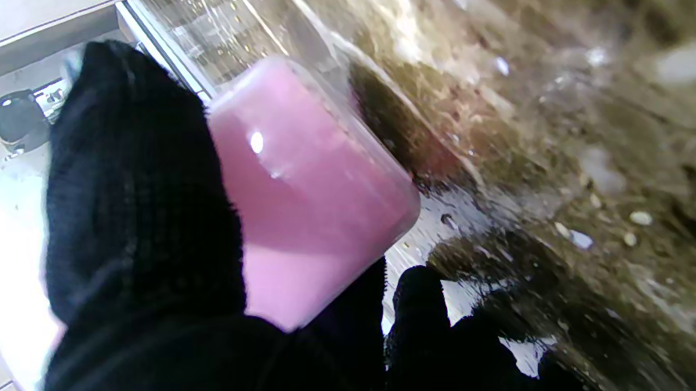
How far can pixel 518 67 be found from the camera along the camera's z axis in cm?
6.1

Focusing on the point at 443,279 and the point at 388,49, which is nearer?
the point at 388,49

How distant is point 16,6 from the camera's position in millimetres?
768

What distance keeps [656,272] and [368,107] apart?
86 mm

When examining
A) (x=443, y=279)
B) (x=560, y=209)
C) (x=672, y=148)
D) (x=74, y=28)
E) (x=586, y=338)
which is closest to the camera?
(x=672, y=148)

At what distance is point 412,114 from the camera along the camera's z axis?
4.05 inches

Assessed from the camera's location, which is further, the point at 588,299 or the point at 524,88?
the point at 588,299

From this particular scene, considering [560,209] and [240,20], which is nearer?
[560,209]

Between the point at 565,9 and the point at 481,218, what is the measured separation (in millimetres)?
66

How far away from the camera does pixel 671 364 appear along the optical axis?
0.076 meters

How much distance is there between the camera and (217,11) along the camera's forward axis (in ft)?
0.708

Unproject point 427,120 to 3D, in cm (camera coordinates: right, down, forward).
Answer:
(1.9, -1.8, 9.8)

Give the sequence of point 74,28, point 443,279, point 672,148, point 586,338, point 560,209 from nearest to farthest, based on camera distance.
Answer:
1. point 672,148
2. point 560,209
3. point 586,338
4. point 443,279
5. point 74,28

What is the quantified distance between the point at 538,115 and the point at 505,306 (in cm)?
8.7

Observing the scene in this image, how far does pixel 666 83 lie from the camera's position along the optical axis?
0.043 metres

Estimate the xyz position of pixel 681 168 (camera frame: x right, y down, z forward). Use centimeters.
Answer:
(4.2, -0.3, 4.8)

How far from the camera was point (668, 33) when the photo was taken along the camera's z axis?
0.039 meters

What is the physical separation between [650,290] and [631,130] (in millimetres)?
34

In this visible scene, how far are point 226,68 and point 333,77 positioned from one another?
0.601 feet

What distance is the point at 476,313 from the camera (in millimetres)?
167

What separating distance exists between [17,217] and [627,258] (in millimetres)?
773

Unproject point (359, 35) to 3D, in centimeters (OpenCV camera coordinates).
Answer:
(0.3, -3.8, 10.1)

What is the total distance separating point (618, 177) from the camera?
58 millimetres
